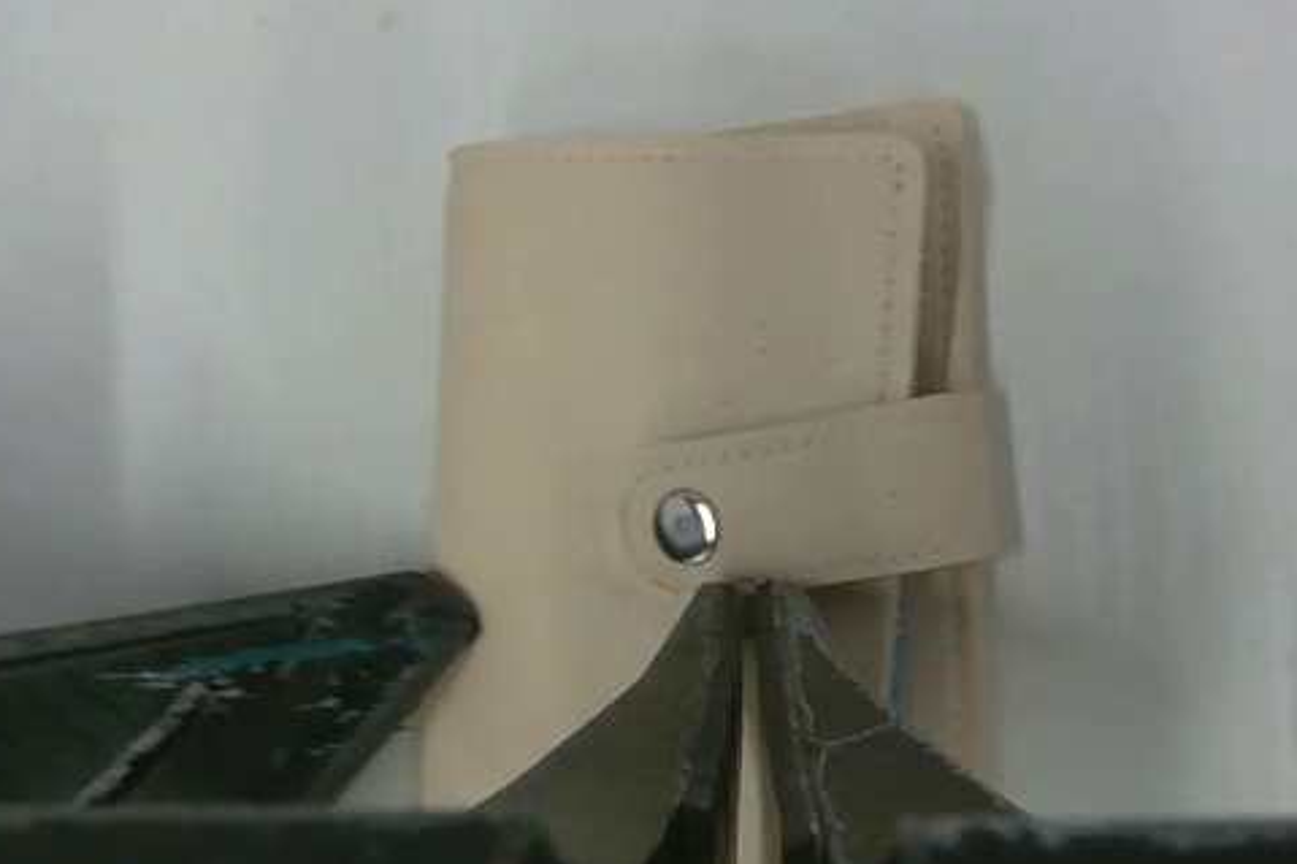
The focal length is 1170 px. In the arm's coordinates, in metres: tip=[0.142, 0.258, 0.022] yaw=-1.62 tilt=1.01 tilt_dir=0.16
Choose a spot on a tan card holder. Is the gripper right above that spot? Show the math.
Tan card holder: at (705, 323)
Where the gripper would land: (791, 597)
Error right in the picture ~ -0.007 m
Error up in the picture ~ 0.038 m
Picture right, in the arm's axes = (cos(yaw), sin(yaw)) = (cos(-1.62), sin(-1.62)) = (-0.049, -0.999)
Picture up, in the arm's axes = (-sin(yaw), cos(yaw)) = (0.999, -0.049)
Move = error right * picture right + error up * picture up = -0.007 * (-0.049, -0.999) + 0.038 * (0.999, -0.049) = (0.038, 0.005) m
New position = tip + move = (0.142, 0.258) + (0.038, 0.005) = (0.180, 0.263) m
Length of the move = sqrt(0.038**2 + 0.005**2) = 0.038 m
Lined up (within 0.02 m)? 0.038 >= 0.02, so no
